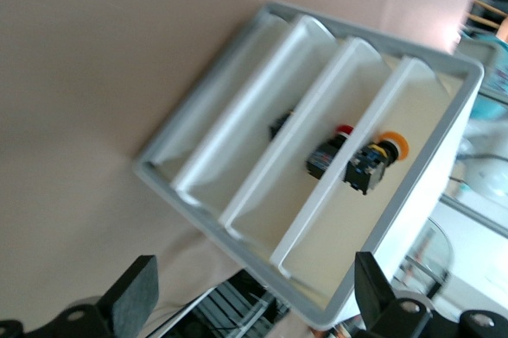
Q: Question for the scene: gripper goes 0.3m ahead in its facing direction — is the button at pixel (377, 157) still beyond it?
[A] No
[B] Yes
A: A
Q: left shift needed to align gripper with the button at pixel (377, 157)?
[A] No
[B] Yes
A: A
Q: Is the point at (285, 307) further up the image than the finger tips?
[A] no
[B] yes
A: A
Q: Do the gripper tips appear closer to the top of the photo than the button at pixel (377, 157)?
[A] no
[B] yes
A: A
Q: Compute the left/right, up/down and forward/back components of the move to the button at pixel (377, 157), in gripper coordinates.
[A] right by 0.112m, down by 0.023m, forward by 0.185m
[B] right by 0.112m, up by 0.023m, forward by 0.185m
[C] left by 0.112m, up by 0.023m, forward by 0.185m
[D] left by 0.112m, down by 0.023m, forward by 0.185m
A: B
